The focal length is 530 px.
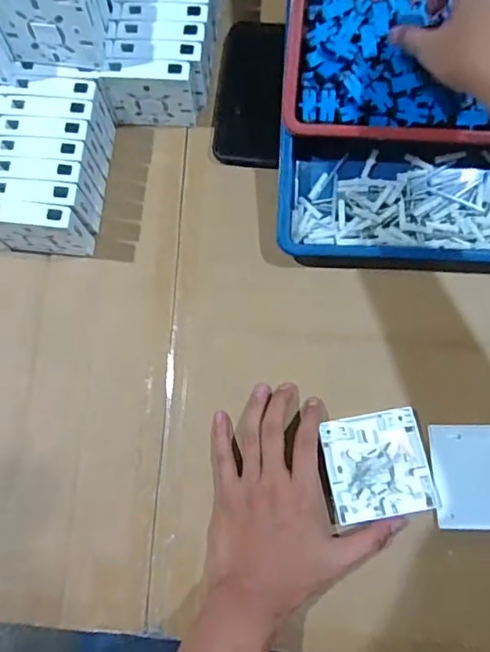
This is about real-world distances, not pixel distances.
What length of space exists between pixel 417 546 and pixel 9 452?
1.271ft

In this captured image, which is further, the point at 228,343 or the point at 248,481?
the point at 228,343

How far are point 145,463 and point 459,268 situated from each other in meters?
0.35

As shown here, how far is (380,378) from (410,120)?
0.24m

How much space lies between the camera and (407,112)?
48.5 cm

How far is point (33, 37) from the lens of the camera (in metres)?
0.45

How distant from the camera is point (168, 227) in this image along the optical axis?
0.54 meters

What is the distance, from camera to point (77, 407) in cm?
52.1

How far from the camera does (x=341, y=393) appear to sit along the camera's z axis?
1.685ft

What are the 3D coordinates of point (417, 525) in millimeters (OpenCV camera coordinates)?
(148, 172, 489)

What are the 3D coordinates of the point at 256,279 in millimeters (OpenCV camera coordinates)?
(11, -47, 531)

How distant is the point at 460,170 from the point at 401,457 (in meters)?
0.28

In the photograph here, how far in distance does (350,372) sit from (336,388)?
0.78 inches

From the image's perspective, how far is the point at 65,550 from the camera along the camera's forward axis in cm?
49.0

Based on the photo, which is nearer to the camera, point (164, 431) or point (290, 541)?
point (290, 541)

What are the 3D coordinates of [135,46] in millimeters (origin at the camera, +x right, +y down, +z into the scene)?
(-106, -269, 487)

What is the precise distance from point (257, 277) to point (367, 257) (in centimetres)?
10.8

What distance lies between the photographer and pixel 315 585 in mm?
464

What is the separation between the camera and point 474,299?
1.741 feet

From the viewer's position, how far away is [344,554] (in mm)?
468

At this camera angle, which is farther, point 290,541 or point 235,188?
point 235,188
